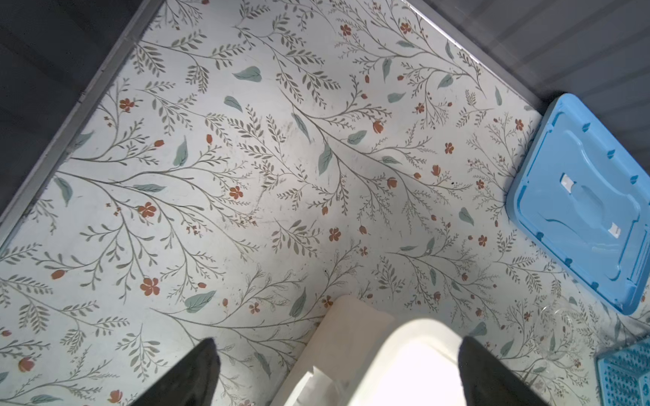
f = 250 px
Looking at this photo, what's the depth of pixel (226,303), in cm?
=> Somewhere near 29.2 centimeters.
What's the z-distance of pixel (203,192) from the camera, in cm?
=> Around 29.4 centimeters.
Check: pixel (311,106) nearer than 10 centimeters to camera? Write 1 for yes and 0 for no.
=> 0
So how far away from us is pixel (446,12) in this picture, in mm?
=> It's about 403 millimeters away.
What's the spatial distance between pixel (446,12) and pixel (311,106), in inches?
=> Somewhere around 11.1 inches.
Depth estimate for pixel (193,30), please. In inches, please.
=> Pixel (193,30) sits about 11.9 inches away.
